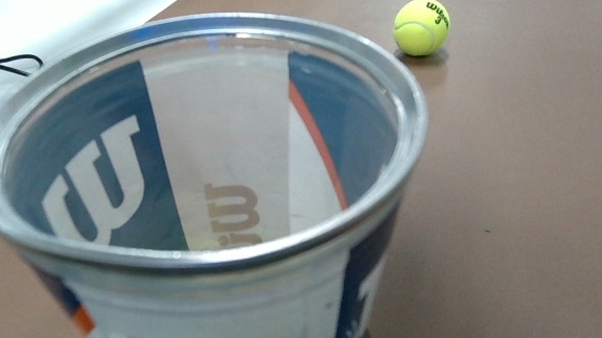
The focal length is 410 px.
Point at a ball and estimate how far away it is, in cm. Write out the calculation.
Location: (421, 25)
Edges: (394, 27), (448, 27)
Size in the image = 448 - 394 = 54 px
Physical size ≈ 6.6 cm
Distance from the camera = focal length × physical size / size in the image = 410 × 6.6 / 54 = 50.1 cm
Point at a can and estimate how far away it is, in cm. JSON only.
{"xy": [197, 176], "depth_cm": 16.4}
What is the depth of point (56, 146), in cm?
11.7
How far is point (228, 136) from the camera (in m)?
0.16
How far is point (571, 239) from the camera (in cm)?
29.9
